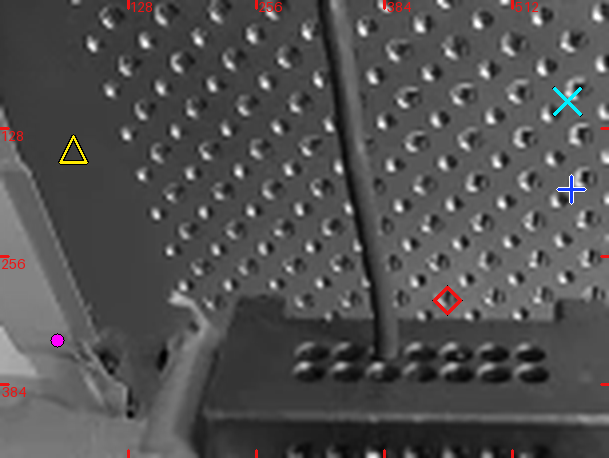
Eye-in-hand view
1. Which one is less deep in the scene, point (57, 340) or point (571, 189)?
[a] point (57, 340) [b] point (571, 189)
[b] point (571, 189)
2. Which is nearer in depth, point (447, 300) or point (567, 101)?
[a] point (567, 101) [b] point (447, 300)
[a] point (567, 101)
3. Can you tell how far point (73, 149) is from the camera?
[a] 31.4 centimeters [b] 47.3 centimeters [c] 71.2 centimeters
[b] 47.3 centimeters
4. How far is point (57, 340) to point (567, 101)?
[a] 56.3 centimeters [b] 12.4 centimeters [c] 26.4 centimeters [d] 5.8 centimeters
[c] 26.4 centimeters
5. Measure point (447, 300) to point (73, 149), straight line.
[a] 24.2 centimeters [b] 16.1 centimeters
[b] 16.1 centimeters
